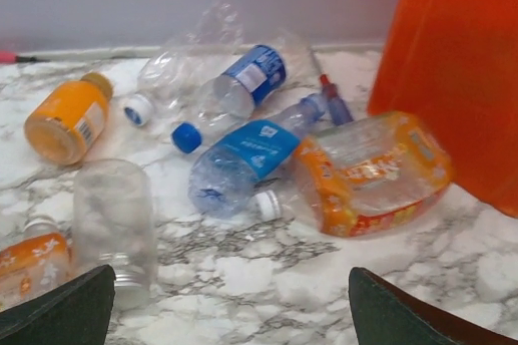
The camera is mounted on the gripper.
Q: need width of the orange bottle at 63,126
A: 6.3 cm
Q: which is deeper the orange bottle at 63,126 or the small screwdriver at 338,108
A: The small screwdriver
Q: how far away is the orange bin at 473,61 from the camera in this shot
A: 35.8 cm
